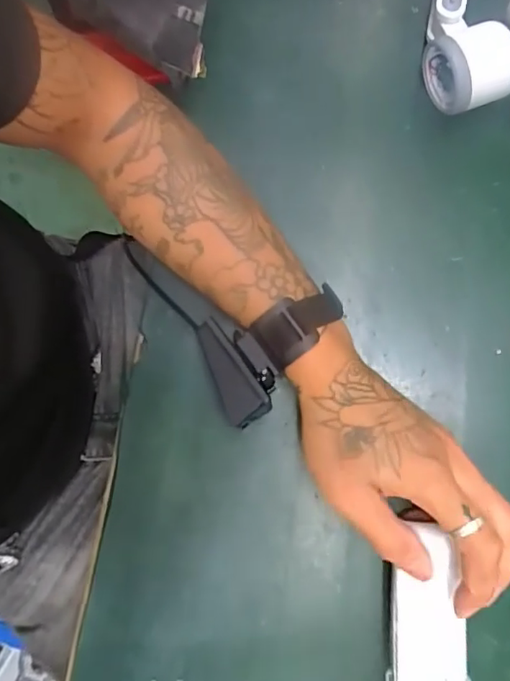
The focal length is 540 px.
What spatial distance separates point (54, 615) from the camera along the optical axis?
540 millimetres

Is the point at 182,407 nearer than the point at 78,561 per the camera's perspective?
Yes

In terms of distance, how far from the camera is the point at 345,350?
34.4cm

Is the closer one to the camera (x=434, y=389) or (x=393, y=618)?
(x=393, y=618)

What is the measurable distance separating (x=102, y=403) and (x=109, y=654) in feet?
0.66

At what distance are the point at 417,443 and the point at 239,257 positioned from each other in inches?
6.07

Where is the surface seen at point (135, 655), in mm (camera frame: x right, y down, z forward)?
(-74, 195, 390)

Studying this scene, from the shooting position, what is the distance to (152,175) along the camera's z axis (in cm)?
34.1

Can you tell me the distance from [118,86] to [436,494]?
0.31m

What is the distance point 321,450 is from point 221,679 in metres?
0.17

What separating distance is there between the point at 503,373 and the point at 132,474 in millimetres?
268

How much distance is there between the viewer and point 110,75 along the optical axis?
330 mm

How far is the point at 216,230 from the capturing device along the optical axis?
13.53 inches

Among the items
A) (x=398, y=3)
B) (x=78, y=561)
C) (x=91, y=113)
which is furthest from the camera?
(x=78, y=561)

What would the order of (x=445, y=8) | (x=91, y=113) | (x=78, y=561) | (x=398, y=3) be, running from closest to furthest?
(x=91, y=113), (x=445, y=8), (x=398, y=3), (x=78, y=561)

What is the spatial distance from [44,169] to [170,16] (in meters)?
0.68

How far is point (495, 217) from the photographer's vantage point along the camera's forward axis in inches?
15.48

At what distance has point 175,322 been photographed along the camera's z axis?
402mm

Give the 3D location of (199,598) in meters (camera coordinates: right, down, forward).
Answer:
(-0.033, 0.160, 0.382)

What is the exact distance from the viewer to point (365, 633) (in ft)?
1.24

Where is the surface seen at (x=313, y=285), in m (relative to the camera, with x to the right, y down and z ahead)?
(0.040, -0.040, 0.358)

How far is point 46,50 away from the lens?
292mm

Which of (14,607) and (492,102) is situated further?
(14,607)
